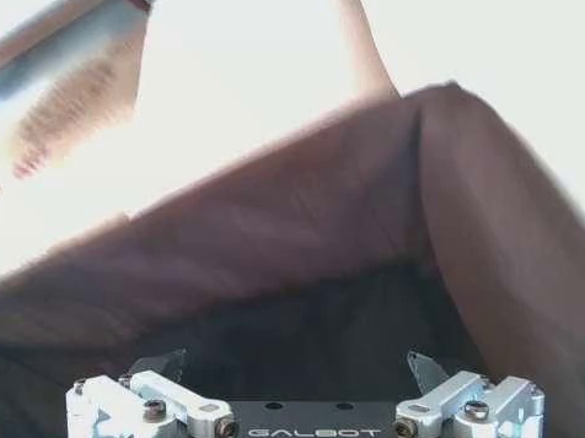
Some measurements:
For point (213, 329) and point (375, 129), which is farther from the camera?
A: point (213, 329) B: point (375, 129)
A
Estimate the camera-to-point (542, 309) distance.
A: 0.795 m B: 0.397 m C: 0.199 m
C
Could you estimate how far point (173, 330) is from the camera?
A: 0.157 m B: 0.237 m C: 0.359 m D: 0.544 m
C
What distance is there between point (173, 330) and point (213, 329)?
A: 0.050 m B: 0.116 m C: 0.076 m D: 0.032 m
D
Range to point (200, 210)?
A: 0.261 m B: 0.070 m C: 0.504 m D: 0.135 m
A
